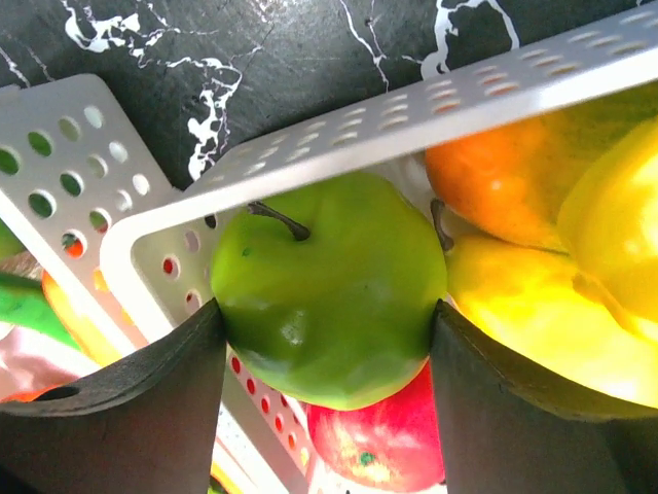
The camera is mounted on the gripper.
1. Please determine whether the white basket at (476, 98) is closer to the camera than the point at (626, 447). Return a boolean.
false
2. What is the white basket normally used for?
It is normally used for holding and storing items such as fruit.
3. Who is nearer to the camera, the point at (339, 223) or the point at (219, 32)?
the point at (339, 223)
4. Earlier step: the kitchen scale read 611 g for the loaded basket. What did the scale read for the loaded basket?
611 g
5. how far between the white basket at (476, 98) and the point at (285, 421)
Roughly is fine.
about 6 inches
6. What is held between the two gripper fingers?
A green apple is held between the gripper fingers.
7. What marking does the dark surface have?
The dark surface has white, marble-like veins running across it.
